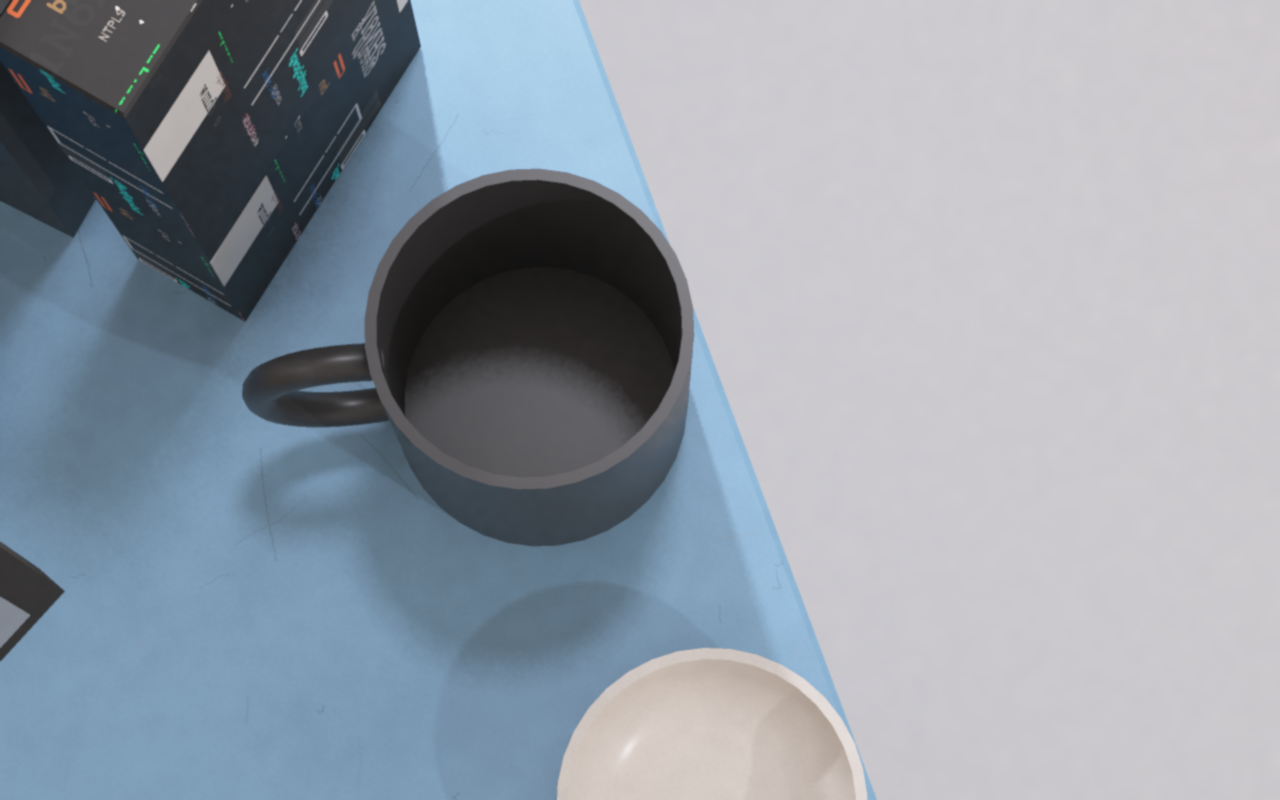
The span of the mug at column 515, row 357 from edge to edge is 9.6 cm.
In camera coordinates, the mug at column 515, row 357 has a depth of 77.5 cm.
